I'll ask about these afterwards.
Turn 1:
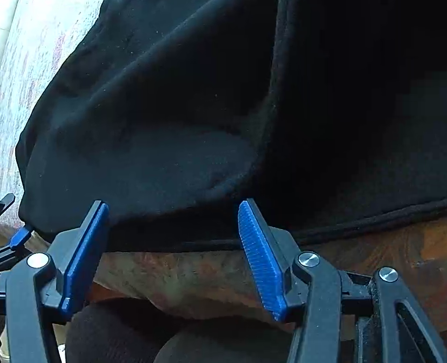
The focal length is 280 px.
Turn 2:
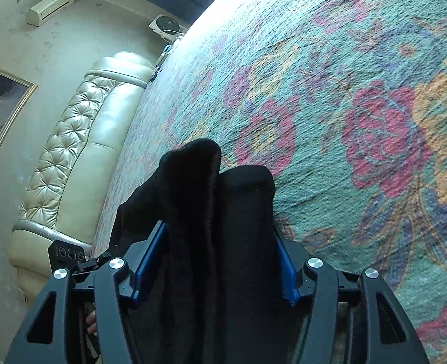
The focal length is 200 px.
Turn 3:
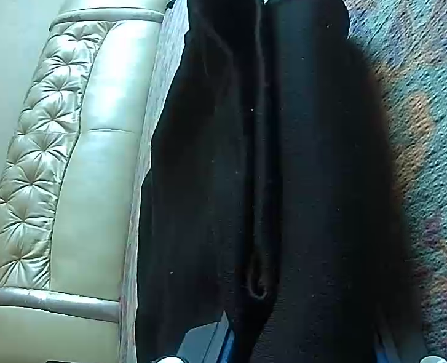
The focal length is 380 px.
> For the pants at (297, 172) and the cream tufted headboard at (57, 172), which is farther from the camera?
the cream tufted headboard
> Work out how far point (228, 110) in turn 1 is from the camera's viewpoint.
about 148mm
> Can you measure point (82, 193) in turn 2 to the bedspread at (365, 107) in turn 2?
about 1312mm
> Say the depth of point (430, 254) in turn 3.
about 114mm
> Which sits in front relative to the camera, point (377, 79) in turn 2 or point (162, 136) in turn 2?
point (377, 79) in turn 2
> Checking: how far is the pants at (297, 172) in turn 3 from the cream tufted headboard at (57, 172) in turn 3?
about 1428mm
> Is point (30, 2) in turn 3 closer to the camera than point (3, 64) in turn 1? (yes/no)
no
